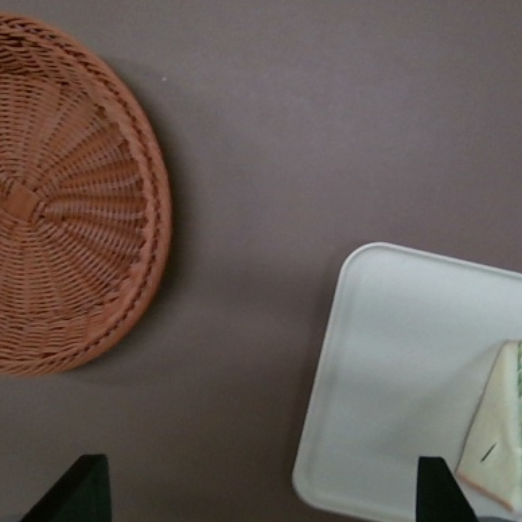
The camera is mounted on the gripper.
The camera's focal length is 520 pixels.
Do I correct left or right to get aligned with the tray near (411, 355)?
right
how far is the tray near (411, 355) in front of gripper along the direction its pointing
30.9 centimeters
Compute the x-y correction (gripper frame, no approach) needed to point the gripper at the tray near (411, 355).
right: 10.9 centimeters, down: 5.5 centimeters
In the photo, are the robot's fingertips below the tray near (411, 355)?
yes
